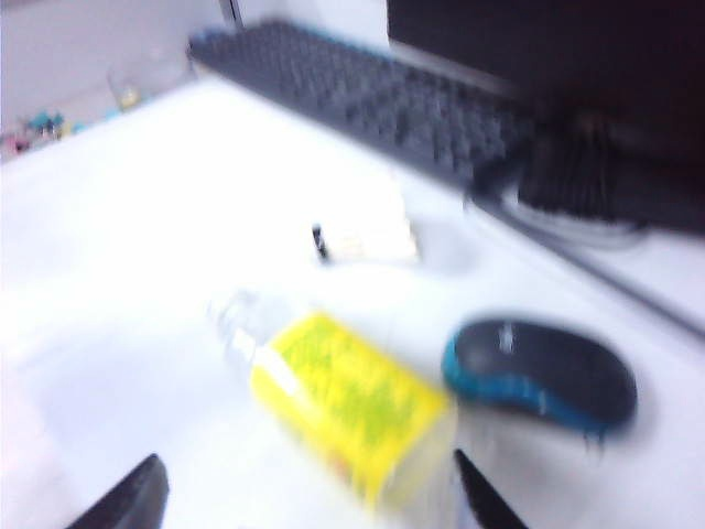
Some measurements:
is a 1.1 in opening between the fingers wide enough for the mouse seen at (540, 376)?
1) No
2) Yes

1) No

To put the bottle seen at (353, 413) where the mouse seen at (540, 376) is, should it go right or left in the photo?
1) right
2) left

1) right

